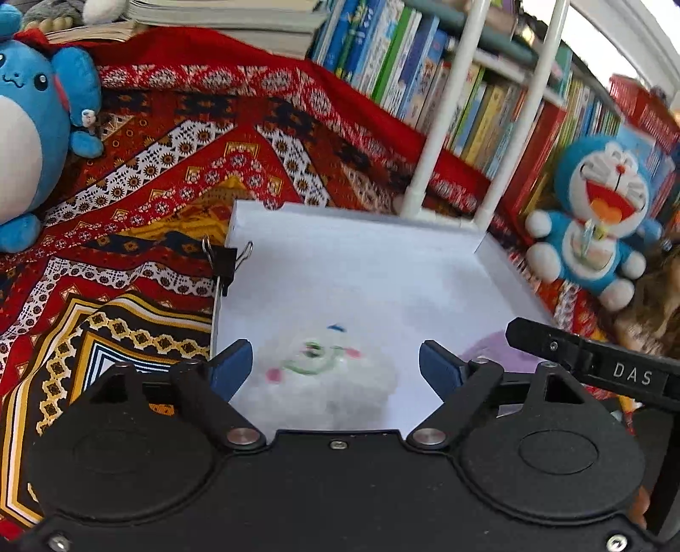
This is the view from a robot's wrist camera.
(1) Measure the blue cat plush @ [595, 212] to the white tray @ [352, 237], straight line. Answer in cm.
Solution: 34.6
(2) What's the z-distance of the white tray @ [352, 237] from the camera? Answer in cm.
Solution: 31.2
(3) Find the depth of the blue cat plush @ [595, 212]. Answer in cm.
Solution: 32.6
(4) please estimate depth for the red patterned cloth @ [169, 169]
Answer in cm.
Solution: 28.4
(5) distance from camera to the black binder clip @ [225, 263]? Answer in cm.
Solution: 21.5
